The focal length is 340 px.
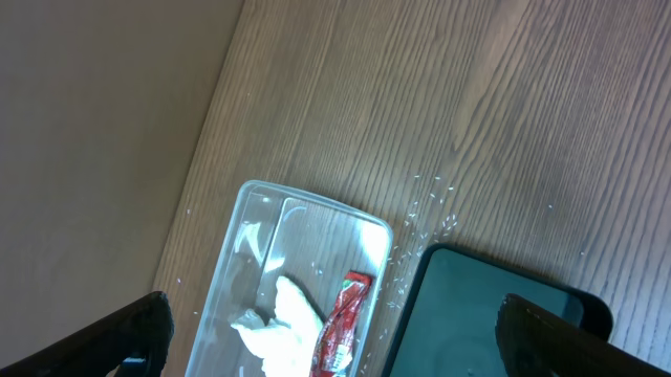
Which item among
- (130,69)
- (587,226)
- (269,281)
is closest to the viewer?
(587,226)

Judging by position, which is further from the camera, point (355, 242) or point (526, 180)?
point (355, 242)

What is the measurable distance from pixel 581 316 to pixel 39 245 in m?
0.590

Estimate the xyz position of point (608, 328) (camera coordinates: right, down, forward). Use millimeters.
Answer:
(278, 142, 339)

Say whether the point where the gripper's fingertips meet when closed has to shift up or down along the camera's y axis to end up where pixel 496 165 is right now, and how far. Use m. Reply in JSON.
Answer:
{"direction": "up", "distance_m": 0.060}

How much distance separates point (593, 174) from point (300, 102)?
0.371 meters

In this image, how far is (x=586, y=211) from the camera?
36.8cm

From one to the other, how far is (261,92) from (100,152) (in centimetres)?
22.7

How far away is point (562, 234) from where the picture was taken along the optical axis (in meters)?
0.373

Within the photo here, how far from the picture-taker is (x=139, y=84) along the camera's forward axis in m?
0.423

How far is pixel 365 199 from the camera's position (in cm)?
44.8

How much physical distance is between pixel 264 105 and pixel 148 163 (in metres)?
0.183

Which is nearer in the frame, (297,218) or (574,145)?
(574,145)

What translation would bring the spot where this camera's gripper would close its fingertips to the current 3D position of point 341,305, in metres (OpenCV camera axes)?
(0.012, 0.117, 0.342)

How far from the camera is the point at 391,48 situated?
456 mm

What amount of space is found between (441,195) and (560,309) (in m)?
0.175

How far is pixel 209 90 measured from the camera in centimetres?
53.8

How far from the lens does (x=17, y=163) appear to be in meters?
0.327

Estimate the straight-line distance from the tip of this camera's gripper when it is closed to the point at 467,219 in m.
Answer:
0.350

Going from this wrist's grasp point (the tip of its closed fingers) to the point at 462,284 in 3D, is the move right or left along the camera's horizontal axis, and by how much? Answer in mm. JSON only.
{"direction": "right", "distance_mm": 153}

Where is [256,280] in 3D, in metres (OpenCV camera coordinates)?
(-0.107, 0.131, 0.477)

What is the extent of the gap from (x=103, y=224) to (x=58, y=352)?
1.468 feet

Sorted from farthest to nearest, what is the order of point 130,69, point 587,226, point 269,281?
point 269,281 → point 130,69 → point 587,226

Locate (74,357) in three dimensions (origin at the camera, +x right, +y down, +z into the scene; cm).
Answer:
(-4.7, 3.1, 6.1)

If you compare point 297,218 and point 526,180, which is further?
point 297,218

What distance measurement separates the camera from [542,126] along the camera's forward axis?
0.390 m

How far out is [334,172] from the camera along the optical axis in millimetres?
464
